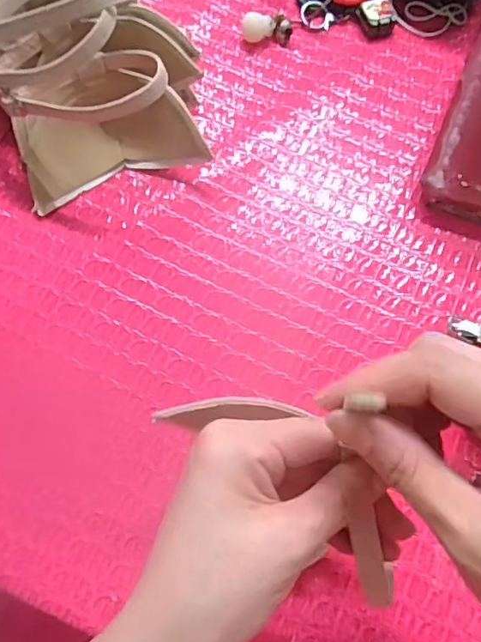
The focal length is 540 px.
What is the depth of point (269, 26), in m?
0.40
